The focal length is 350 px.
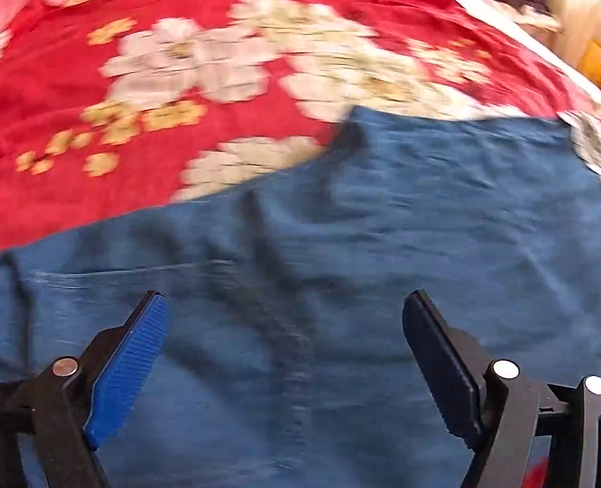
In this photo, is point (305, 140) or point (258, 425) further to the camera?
point (305, 140)

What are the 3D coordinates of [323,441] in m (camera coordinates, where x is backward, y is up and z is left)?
(-0.134, -0.084, -0.010)

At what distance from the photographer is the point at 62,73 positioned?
9.56 inches

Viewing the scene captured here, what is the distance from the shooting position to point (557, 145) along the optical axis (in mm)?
242

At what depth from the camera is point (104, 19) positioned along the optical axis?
1.085 feet

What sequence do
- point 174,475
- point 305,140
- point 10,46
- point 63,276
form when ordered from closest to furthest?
point 174,475
point 63,276
point 305,140
point 10,46

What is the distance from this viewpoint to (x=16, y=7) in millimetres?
330

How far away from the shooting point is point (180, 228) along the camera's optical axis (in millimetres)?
165

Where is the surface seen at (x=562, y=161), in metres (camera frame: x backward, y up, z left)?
(-0.235, 0.062, -0.225)

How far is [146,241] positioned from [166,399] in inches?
2.88

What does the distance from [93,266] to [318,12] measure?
385 millimetres

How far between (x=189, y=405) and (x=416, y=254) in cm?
13.3

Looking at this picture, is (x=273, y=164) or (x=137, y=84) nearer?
(x=273, y=164)

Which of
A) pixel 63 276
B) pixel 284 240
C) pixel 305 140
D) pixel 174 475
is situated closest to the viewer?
pixel 174 475

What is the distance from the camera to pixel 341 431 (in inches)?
5.38

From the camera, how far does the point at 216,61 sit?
0.271m

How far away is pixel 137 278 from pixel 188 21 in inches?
11.81

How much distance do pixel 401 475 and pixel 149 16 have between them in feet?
1.414

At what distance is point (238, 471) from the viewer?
11.8 centimetres

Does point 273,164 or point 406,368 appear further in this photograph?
point 273,164

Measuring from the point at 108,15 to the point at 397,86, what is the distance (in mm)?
378

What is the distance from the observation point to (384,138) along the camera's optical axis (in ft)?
0.685

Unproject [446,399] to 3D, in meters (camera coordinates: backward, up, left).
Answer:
(-0.077, -0.040, -0.036)
